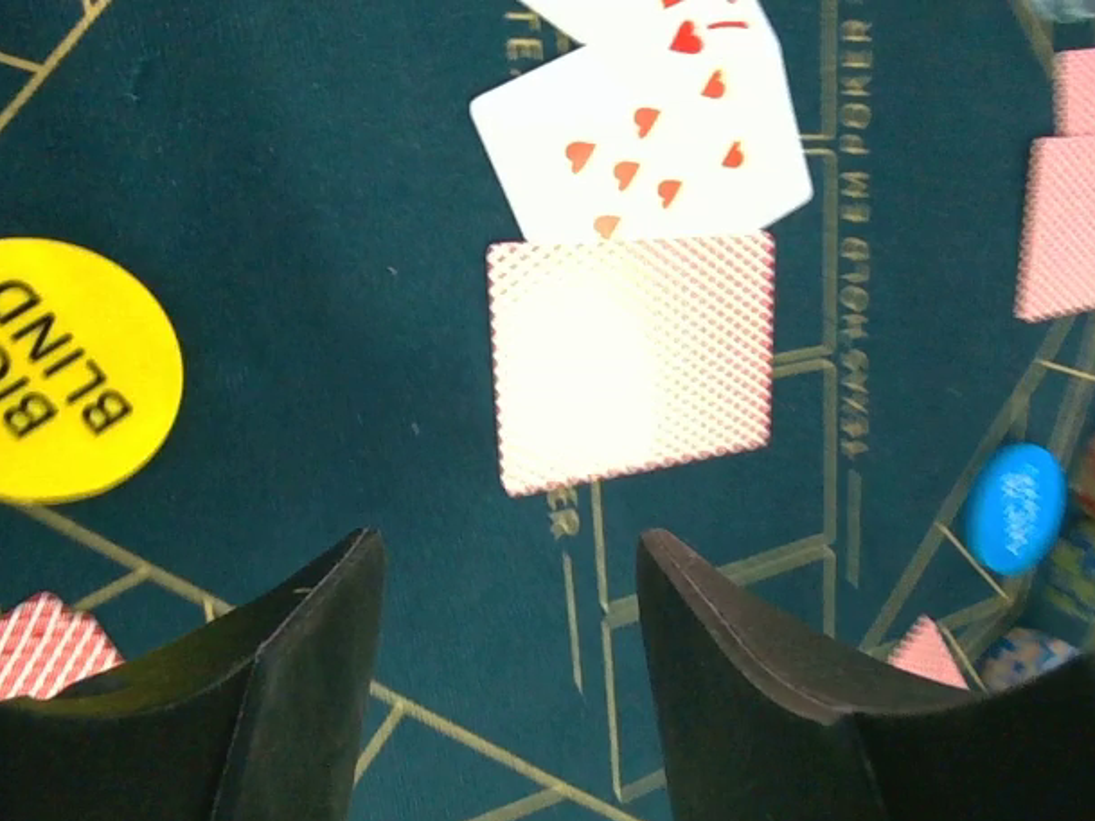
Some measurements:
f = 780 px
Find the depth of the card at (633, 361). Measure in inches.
Close to 8.3 inches.
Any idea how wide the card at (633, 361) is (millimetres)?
Close to 63 millimetres.
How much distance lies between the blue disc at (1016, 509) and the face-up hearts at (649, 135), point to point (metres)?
Straight line: 0.208 metres.
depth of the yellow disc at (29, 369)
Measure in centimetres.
Maybe 14.7 centimetres.
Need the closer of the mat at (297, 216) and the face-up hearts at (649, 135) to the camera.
Pretty sure it's the mat.
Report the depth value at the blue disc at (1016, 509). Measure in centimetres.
Its depth is about 29.1 centimetres.
